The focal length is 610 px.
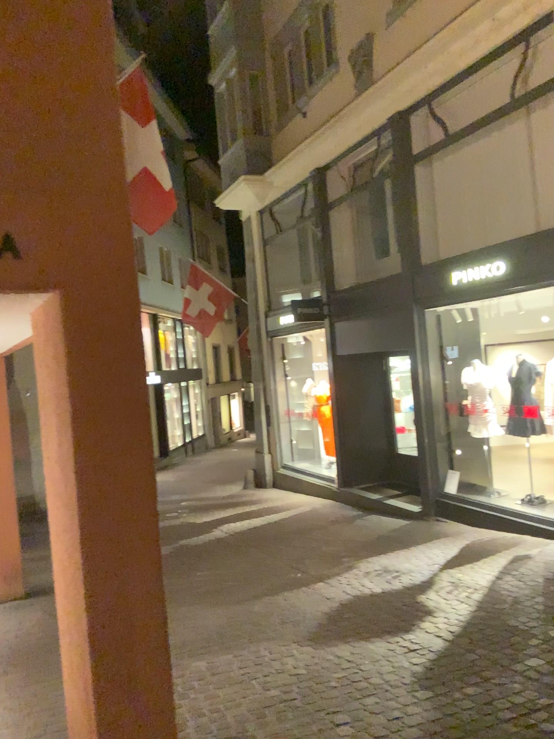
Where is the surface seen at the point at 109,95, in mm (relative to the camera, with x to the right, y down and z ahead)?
(-625, -1002, 2314)

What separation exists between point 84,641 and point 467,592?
3.57 meters

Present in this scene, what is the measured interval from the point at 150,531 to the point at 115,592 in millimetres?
240

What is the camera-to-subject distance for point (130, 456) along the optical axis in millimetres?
2283

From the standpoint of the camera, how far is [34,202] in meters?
2.17

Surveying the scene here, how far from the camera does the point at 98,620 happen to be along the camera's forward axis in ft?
7.23

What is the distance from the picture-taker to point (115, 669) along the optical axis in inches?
88.0

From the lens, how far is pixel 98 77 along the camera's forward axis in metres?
2.29

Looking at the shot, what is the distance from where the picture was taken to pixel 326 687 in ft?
11.7

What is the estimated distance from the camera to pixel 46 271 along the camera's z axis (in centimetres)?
218

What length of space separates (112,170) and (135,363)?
731 millimetres

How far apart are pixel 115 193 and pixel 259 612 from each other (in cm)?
381

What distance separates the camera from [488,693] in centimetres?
335

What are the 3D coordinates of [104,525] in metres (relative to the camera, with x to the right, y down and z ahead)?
(-0.62, 0.59, 2.22)

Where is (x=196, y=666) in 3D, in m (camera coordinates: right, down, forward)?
(-0.53, 2.02, 4.07)

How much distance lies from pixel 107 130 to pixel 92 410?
1047 millimetres

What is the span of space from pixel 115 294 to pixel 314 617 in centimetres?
343

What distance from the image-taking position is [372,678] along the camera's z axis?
363cm
